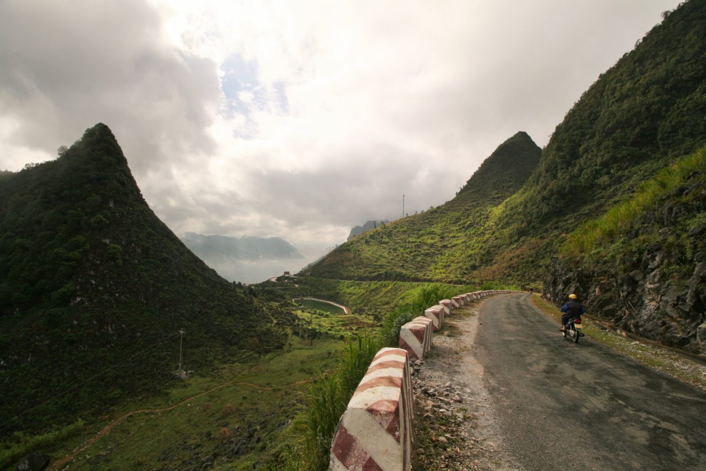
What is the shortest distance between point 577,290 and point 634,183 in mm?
53911

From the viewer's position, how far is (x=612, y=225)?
15781 millimetres

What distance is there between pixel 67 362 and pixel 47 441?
12.1 m

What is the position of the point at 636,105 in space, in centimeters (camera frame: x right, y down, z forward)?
(6508, -2980, 6562)

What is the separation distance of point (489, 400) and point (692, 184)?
41.7ft

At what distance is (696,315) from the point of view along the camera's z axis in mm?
8305

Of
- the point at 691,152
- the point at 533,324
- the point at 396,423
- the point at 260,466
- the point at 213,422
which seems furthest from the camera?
the point at 691,152

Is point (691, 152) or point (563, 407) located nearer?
point (563, 407)

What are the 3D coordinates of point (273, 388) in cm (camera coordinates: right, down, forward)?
(-995, 1906, 3566)

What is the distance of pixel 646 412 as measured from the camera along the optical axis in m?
4.83

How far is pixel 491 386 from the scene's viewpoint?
6.18 meters

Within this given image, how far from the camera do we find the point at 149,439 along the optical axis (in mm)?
26172

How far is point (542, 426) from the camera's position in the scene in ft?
14.6

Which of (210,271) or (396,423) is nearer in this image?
(396,423)

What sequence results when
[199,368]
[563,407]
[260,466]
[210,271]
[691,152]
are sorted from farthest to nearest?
[210,271]
[691,152]
[199,368]
[260,466]
[563,407]

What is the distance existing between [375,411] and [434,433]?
2220mm

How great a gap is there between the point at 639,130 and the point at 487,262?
42.3m

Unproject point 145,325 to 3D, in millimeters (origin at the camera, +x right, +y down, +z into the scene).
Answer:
(-32101, 13939, 44094)

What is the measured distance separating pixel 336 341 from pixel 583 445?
189ft

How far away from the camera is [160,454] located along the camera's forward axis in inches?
921

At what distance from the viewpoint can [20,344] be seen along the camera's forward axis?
35.9 m

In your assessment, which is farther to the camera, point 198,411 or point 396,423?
point 198,411

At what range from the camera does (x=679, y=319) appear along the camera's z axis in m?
8.77
